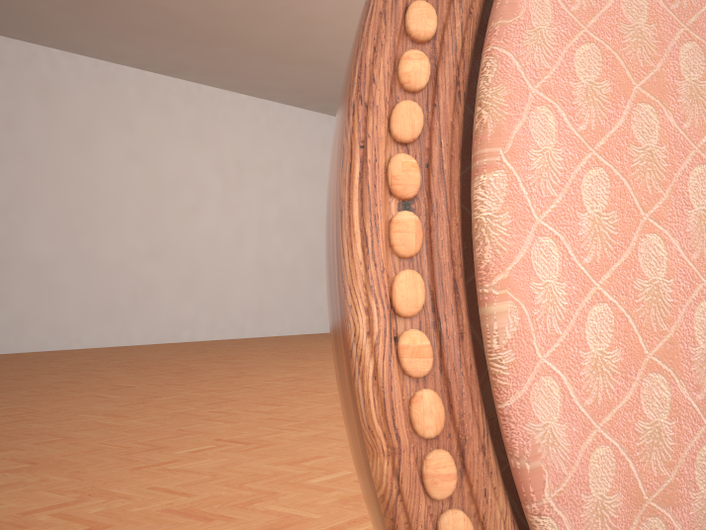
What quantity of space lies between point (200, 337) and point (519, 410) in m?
13.6

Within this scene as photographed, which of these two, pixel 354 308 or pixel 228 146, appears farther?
pixel 228 146

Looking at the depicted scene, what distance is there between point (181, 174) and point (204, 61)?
183cm

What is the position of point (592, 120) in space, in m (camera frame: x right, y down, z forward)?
(0.06, -0.03, 0.21)

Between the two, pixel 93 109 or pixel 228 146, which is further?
pixel 228 146

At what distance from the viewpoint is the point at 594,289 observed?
20 centimetres

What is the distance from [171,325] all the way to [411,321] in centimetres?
1318

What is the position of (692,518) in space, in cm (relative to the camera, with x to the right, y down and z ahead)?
(8, 6, 20)

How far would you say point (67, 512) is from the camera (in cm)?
290

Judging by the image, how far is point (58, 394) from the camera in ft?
21.0

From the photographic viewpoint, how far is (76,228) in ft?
38.8

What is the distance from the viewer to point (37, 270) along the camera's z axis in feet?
37.1

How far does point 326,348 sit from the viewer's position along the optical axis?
11.5 meters

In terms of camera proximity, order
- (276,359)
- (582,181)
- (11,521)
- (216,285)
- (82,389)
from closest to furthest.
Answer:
(582,181) < (11,521) < (82,389) < (276,359) < (216,285)

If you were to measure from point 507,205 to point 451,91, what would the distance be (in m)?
0.03

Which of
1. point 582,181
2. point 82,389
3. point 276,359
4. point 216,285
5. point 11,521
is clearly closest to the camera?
point 582,181

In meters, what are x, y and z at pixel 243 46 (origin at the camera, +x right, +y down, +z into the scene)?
(-1.45, -2.89, 11.68)

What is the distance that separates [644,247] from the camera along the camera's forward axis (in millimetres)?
207

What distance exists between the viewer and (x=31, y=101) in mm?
11332

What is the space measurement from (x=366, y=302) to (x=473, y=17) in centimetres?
8

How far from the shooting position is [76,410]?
5467 mm

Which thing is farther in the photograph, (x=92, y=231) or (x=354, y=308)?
(x=92, y=231)

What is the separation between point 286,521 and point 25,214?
9454mm
